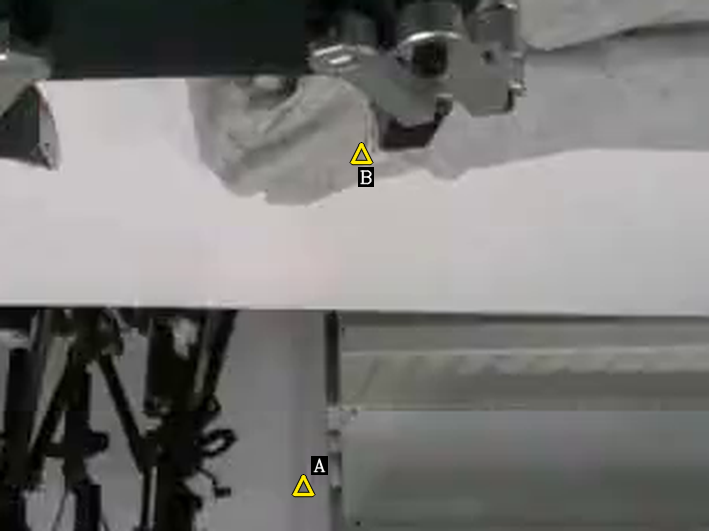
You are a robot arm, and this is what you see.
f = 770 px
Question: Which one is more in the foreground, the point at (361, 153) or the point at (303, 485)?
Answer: Between the point at (303, 485) and the point at (361, 153), the nearer to the camera turns out to be the point at (361, 153).

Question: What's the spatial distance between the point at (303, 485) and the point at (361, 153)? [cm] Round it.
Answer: Measured in 3D, the distance from the point at (303, 485) to the point at (361, 153) is 112 centimeters.

